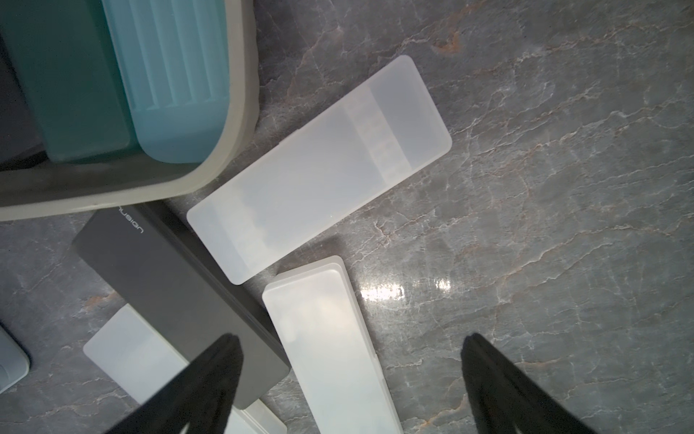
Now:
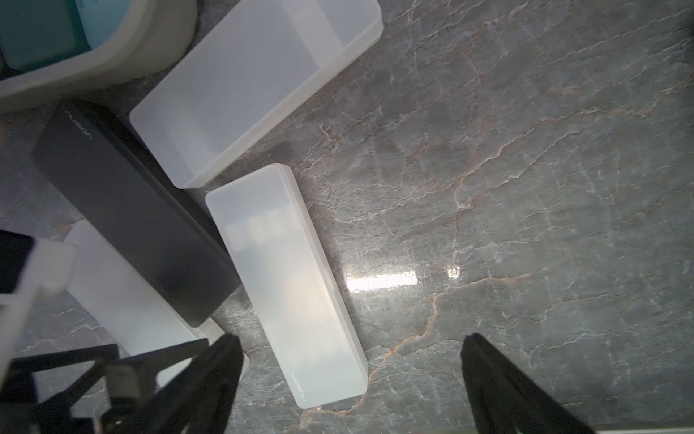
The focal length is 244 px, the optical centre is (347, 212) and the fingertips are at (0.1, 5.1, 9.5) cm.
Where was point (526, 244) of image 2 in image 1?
[557, 335]
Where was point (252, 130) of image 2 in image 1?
[312, 234]
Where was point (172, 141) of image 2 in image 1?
[230, 238]
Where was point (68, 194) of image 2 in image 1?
[112, 282]
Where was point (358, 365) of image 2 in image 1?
out of view
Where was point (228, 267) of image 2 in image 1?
[279, 354]
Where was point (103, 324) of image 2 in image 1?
[132, 395]
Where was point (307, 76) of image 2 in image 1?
[373, 192]
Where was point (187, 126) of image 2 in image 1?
[248, 226]
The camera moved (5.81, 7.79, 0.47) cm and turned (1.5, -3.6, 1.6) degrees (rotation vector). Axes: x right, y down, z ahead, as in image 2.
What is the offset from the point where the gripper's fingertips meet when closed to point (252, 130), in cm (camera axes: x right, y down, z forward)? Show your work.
Same point in image 1: (312, 234)
Lens distortion: small
Without the rotation = (312, 234) rotated by (-1.5, 3.6, -1.6) degrees = (328, 241)
Shift in y = 241 - 130 = 111 px
Pixels from centre = 241 - 212 = 29 px
Depth = (focal length × move down - pixels from centre × move ahead) / shift = (244 × 7.79 - 29 × 0.47) / 111 = (1900.76 - 13.63) / 111 = 1887.13 / 111 = 17.0 cm
Right of the camera ≈ -6.6 cm
Down from the camera ≈ -5.3 cm
From the fingertips = (right, down, depth) - fingertips = (-6.6, -5.3, 17.0) - (0.1, 5.1, 9.5) = (-6.7, -10.4, 7.5) cm
Between the fingers? no
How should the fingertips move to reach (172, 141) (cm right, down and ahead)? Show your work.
Same point in image 1: (230, 238)
Lens distortion: small
Without the rotation = (230, 238) rotated by (-1.5, 3.6, -1.6) degrees = (249, 247)
Shift in y = 247 - 141 = 106 px
Pixels from centre = 247 - 212 = 35 px
Depth = (focal length × move down - pixels from centre × move ahead) / shift = (244 × 7.79 - 35 × 0.47) / 106 = (1900.76 - 16.45) / 106 = 1884.31 / 106 = 17.8 cm
Right of the camera ≈ -12.8 cm
Down from the camera ≈ -4.8 cm
From the fingertips = (right, down, depth) - fingertips = (-12.8, -4.8, 17.8) - (0.1, 5.1, 9.5) = (-12.9, -9.9, 8.3) cm
Between the fingers? no
